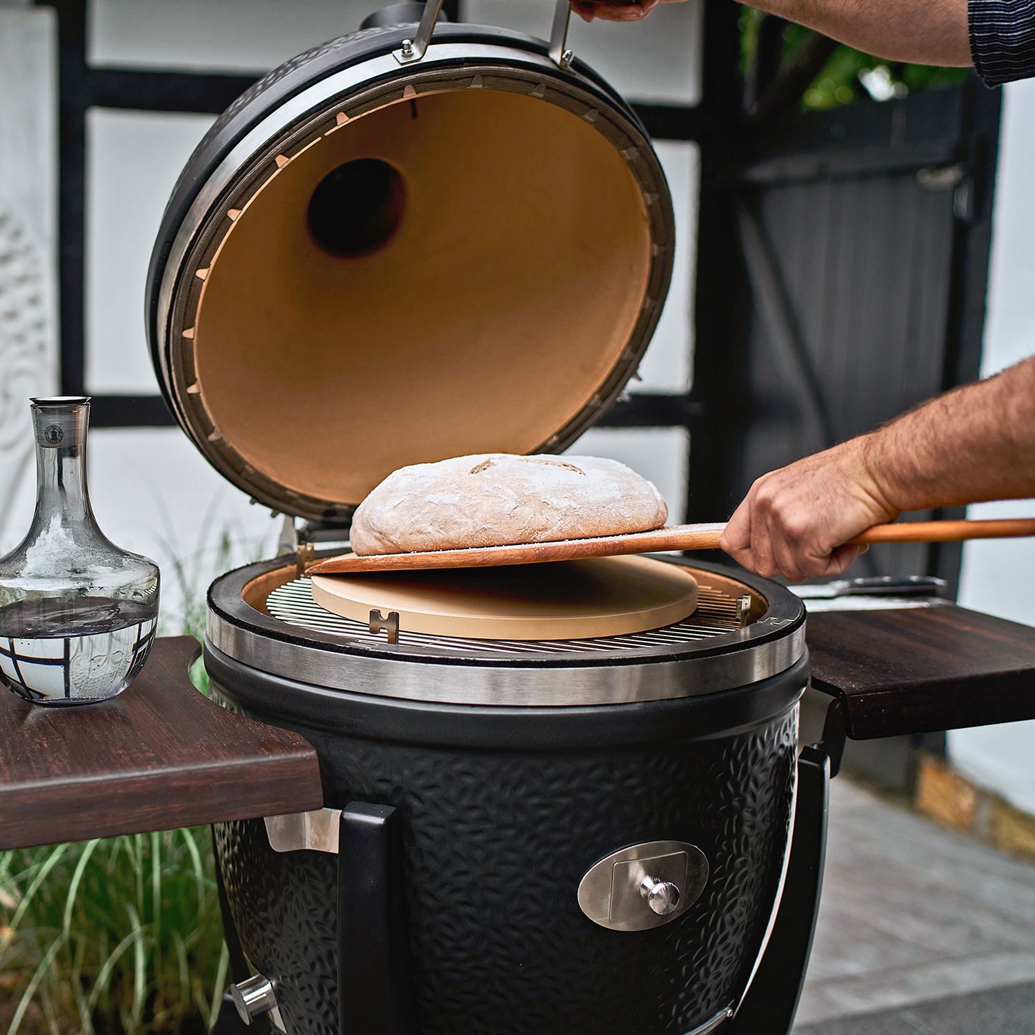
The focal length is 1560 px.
> The ceramic baking stone near (519, 597): less than 0.83m from camera? True or false?
False
> Depth-wise, which is further back, the open grill lid or the stainless steel band near (502, 677)?
open grill lid
> Looking at this photo, what's the depth of the cooking grate near (680, 633)? Give it in m. Number only.
1.44
> Check: the loaf of bread nearer than 0.72m to camera? True or false?
False
> Checking: how far is the spot at pixel (201, 229) from my camera right now? Give it in m. Number only.
1.39
> how far is it the stainless steel band near (502, 677) to the ceramic baking stone near (519, 597)
Give it in m. Number only.
0.22
